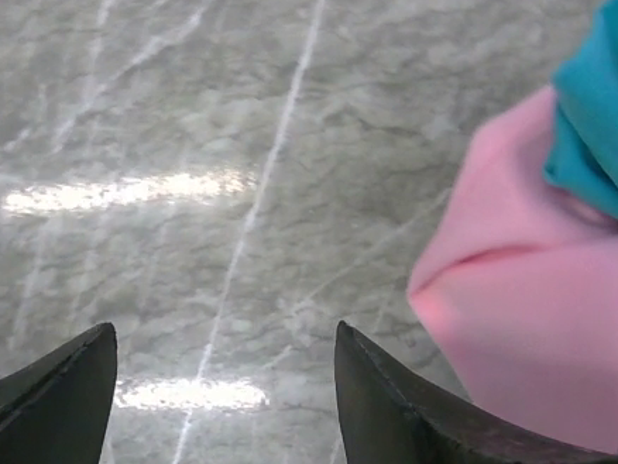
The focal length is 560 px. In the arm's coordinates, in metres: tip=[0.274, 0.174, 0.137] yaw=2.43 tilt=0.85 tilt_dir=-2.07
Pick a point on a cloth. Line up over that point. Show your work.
Cloth: at (549, 302)
Where the gripper would land: (294, 298)
Offset right in the image ≈ 0.088 m
Offset up in the image ≈ 0.010 m
Image right, in the arm's axes = (cos(yaw), sin(yaw)) = (cos(2.43), sin(2.43)) = (-0.757, 0.653)
Image up, in the arm's axes = (-sin(yaw), cos(yaw)) = (-0.653, -0.757)
Move = offset right × image right + offset up × image up = 0.088 × (-0.757, 0.653) + 0.010 × (-0.653, -0.757) = (-0.073, 0.050) m
Target = tip + move = (0.274, 0.174) + (-0.073, 0.050) = (0.201, 0.224) m
Distance to move = √((-0.073)² + 0.050²) = 0.088 m
Lined up before moving (within 0.02 m)? 0.088 ≥ 0.02, so no
